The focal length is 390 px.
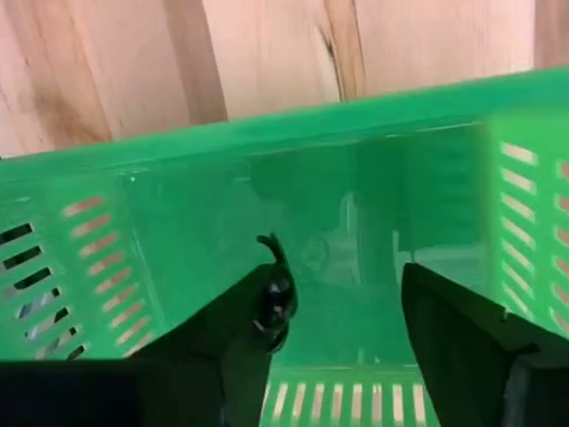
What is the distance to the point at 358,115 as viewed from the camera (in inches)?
2.30

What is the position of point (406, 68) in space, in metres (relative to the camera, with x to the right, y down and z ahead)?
(0.034, -0.040, 0.104)

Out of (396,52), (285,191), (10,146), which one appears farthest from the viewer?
(10,146)

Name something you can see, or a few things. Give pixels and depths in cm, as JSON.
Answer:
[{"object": "small dark trinket", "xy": [273, 295], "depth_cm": 9.3}]

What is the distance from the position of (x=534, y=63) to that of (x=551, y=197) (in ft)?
0.133

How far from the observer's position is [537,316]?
92 millimetres

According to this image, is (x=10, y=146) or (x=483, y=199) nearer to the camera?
(x=483, y=199)

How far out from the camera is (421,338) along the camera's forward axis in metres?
0.089

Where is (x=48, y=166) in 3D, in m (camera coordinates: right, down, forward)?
(-0.047, -0.009, 0.078)

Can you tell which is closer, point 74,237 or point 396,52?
point 396,52

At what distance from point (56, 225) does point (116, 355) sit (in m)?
0.050

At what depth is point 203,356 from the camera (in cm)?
5.9

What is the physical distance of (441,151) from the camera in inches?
4.24

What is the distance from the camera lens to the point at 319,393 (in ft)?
0.459

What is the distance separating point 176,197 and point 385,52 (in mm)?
82

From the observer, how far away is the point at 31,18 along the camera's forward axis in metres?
0.127

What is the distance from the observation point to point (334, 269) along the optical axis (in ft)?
0.426

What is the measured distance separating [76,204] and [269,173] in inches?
2.46
